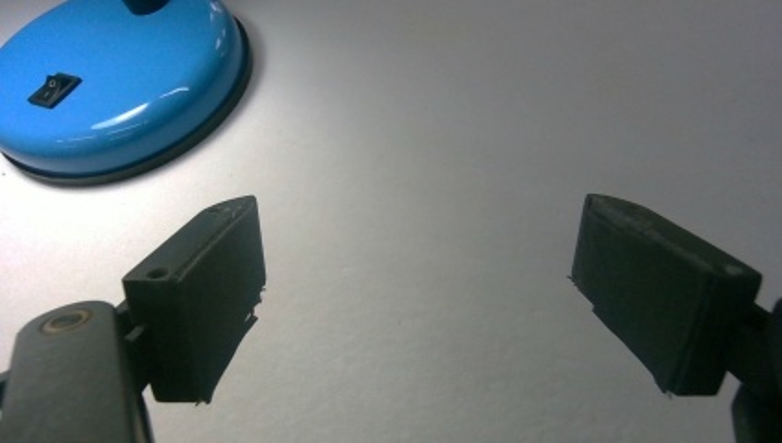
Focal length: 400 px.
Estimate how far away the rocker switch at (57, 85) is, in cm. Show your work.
Physical span ≈ 2.0 cm
Endpoints: (39, 104), (69, 74)
Span in the image = √((69 - 39)² + (104 - 74)²) = 42 px
Distance from the camera = focal length · physical span / span in the image = 400 · 2.0 / 42 = 19.0 cm
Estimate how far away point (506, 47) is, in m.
0.220
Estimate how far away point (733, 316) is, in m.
0.065
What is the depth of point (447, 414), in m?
0.133
